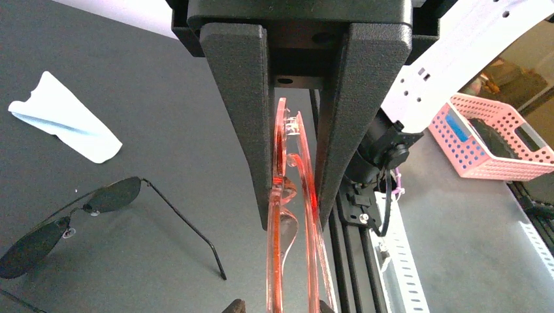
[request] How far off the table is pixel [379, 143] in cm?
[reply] 11.8
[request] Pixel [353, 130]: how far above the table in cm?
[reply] 28.0
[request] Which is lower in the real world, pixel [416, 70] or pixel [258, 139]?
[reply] pixel [416, 70]
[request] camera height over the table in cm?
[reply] 33.4
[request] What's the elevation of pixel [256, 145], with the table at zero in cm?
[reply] 26.2
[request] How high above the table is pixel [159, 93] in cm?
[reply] 0.0
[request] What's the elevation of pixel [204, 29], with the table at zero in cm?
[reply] 29.2
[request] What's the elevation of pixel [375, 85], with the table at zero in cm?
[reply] 29.6
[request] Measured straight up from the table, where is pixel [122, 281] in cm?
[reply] 0.0
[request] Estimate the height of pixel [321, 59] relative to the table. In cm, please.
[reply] 28.3
